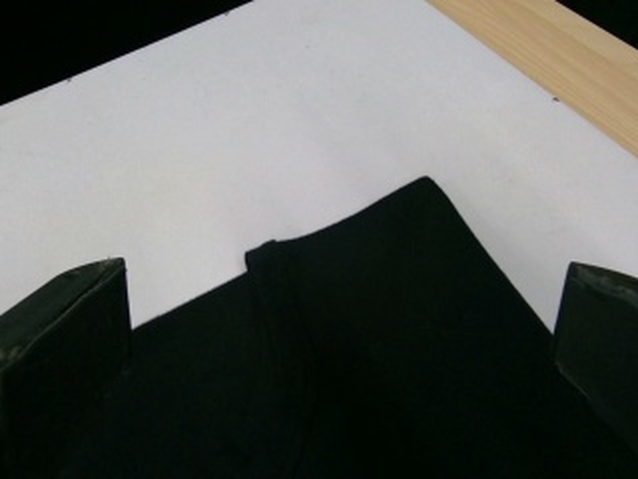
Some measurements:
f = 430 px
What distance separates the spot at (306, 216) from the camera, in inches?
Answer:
That's 8.9 inches.
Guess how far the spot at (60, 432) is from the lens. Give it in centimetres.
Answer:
Roughly 6.3 centimetres from the viewpoint.
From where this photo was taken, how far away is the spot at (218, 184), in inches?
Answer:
Close to 9.5 inches.
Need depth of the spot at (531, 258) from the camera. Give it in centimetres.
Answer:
It's about 20.5 centimetres away.
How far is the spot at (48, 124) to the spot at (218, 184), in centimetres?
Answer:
I get 13.7 centimetres.
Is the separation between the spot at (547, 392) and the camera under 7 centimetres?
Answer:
No.
